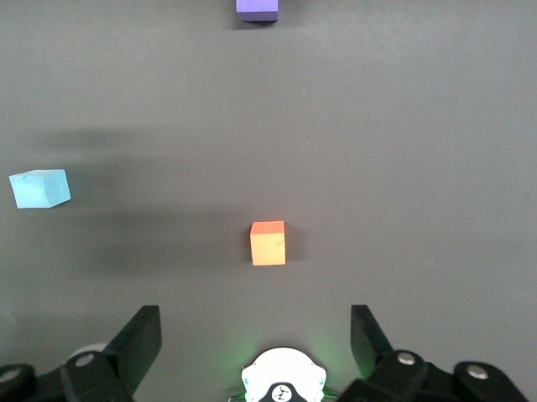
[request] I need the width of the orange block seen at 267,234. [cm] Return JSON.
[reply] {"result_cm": 6.1}
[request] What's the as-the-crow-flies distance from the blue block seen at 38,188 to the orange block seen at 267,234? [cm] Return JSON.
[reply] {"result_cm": 41.3}
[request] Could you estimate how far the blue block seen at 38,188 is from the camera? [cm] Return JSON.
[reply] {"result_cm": 56.8}
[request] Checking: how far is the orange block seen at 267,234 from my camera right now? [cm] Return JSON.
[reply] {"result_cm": 58.3}
